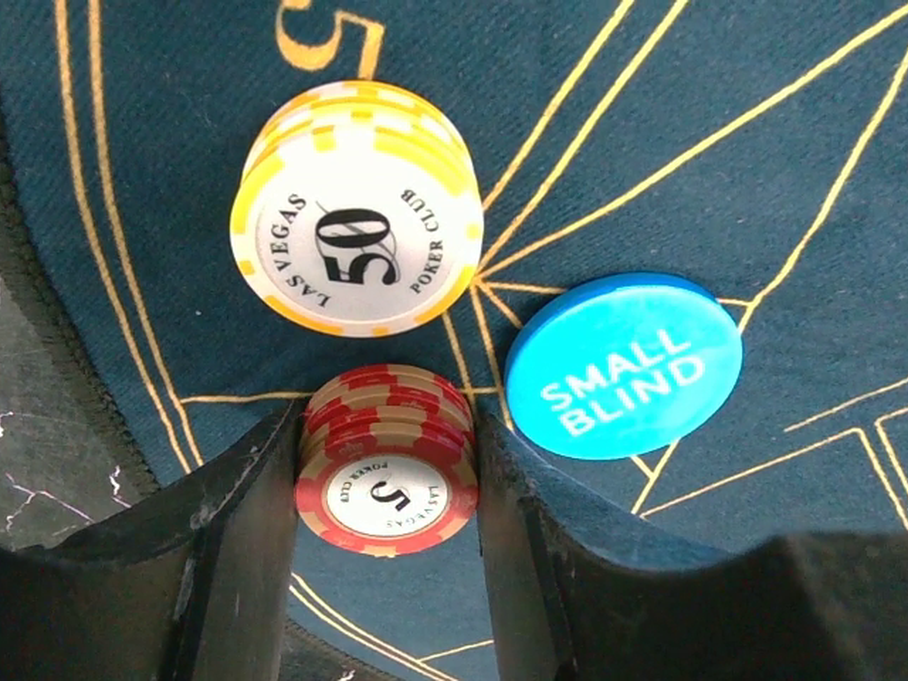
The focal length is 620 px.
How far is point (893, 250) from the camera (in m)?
0.116
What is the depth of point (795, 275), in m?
0.120
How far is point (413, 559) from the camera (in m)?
0.194
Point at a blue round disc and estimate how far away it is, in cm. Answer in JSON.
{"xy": [626, 351], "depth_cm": 12.6}
